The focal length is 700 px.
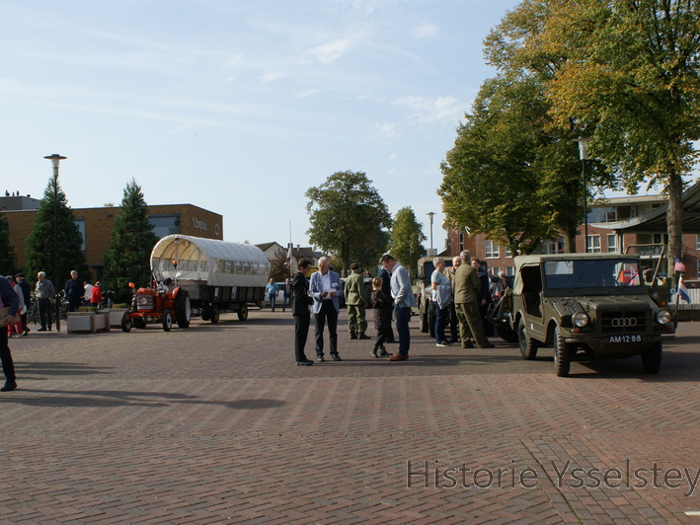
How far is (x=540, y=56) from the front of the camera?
36.0m

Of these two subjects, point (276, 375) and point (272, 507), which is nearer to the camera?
point (272, 507)

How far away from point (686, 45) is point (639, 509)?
79.6ft

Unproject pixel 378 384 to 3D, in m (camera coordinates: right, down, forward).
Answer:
(0.38, 1.63, 9.42)

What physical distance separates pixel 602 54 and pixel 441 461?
907 inches

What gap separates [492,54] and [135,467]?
126 ft

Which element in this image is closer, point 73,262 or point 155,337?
point 155,337

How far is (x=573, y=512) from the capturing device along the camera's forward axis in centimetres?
426

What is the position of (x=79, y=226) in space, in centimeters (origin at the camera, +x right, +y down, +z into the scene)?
(-2092, -279, 5485)

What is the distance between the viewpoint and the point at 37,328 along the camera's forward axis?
2366cm

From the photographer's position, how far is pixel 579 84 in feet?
82.9

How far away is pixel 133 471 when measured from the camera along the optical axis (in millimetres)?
5358

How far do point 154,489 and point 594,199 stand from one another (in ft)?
124

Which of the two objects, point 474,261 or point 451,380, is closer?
point 451,380

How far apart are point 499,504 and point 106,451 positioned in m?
3.40

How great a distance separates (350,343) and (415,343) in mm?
1470

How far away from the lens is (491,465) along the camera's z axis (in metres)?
5.33

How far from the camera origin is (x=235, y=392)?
8972mm

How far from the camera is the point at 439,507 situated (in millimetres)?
4401

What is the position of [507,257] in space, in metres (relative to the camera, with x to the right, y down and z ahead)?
(17.14, -0.59, 76.09)

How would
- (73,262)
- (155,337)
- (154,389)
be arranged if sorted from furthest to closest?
(73,262) > (155,337) > (154,389)

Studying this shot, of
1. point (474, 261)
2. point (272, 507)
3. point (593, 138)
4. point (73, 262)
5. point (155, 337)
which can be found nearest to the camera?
point (272, 507)

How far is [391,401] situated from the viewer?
8149 millimetres
